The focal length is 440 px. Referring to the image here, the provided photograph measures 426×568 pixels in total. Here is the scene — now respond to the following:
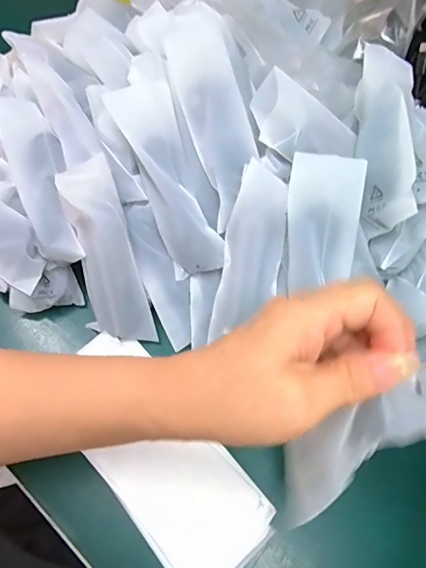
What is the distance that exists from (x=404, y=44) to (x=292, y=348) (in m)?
0.342

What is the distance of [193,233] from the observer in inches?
13.68

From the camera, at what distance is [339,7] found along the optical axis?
1.416ft

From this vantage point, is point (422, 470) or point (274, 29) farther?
point (274, 29)

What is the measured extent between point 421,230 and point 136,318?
0.793 ft

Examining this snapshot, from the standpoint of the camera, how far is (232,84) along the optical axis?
33.6cm

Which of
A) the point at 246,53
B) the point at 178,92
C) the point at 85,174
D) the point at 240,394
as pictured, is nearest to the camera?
the point at 240,394

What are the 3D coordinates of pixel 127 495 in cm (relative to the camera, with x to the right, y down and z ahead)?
(-6.4, 15.7, 32.5)

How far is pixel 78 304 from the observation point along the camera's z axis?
388mm

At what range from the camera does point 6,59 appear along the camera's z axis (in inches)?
17.08

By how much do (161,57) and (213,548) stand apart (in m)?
0.380

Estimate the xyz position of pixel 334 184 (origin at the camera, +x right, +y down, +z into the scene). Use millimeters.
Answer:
(89, -73, 318)

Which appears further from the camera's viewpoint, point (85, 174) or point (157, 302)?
point (157, 302)

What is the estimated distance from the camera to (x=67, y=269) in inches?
14.77

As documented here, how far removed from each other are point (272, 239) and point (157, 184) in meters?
0.100

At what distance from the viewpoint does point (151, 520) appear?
1.057 feet

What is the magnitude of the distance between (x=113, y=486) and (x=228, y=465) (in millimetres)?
87

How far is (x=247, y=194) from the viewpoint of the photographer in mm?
323

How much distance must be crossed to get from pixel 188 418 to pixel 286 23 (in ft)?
1.292

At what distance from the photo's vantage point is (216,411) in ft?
0.619

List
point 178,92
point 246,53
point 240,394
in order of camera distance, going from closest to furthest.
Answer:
point 240,394 < point 178,92 < point 246,53

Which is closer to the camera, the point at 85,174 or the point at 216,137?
the point at 85,174

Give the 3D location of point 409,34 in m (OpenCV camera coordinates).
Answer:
(0.172, -0.218, 0.381)
